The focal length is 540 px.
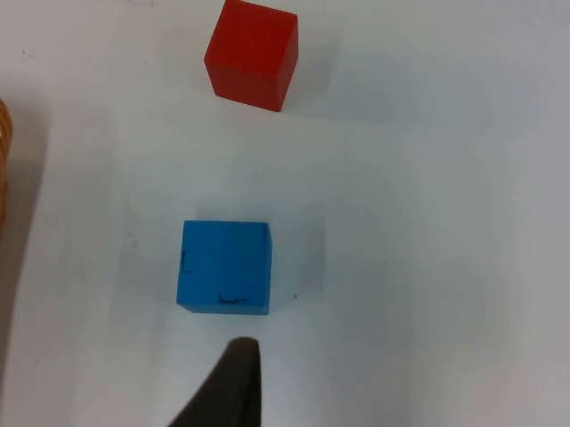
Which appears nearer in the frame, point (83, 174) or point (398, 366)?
point (398, 366)

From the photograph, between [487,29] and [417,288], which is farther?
[487,29]

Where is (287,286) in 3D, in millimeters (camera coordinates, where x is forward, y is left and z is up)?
(352, -2, -37)

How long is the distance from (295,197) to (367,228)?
0.053 meters

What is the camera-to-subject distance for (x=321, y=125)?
15.09 inches

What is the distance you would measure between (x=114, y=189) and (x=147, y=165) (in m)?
0.028

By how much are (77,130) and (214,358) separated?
18.9 cm

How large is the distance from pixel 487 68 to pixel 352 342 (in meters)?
0.219

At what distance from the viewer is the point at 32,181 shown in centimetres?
37.8

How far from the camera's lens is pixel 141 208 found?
1.213 ft

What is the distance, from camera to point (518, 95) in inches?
15.17

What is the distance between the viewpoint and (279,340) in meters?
0.342

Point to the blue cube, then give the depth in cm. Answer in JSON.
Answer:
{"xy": [224, 266], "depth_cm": 30.5}

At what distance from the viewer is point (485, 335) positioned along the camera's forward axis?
1.114 feet

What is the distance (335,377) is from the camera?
335 millimetres

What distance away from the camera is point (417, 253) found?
35.6 centimetres

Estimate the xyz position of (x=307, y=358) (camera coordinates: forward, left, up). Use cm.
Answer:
(33.9, -1.5, -8.1)

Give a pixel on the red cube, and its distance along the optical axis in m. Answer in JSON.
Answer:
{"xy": [253, 53], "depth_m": 0.345}

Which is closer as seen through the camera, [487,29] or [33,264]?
[33,264]
